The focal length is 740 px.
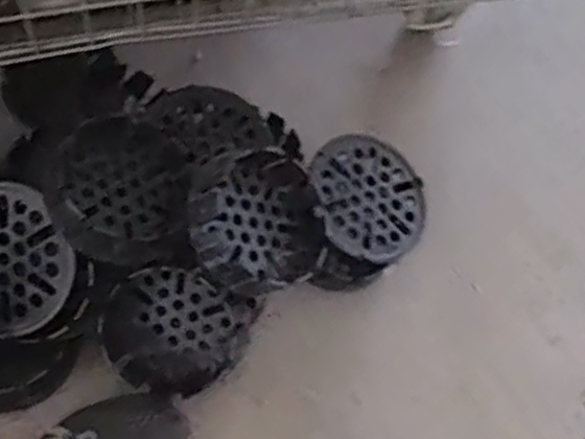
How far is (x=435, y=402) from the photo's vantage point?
0.720 metres

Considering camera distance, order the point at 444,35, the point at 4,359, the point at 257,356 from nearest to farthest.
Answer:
the point at 4,359 < the point at 257,356 < the point at 444,35

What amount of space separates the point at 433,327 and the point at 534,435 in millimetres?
136

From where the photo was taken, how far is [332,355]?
736mm

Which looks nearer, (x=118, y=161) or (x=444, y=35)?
(x=118, y=161)

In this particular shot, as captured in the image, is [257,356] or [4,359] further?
[257,356]

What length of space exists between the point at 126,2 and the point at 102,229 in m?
0.199

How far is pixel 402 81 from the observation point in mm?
884

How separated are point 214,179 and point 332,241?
12.3cm

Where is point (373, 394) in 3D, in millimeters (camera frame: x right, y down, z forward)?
(79, 170, 722)

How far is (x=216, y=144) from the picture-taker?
0.725 metres

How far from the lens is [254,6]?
707mm

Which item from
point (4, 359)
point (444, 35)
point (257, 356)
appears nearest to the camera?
point (4, 359)

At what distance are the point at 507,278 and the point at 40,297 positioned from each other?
465 millimetres

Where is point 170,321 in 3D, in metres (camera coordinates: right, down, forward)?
(-0.113, 0.095, 0.682)

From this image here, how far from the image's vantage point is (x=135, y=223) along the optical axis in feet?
2.142

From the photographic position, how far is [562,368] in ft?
2.429

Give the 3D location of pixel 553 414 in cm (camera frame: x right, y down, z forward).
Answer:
(25.1, 18.8, 72.2)

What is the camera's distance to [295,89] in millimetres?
870

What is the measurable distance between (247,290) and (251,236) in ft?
0.159

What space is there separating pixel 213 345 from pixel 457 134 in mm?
383

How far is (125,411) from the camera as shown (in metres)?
0.659

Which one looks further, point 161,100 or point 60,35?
point 161,100
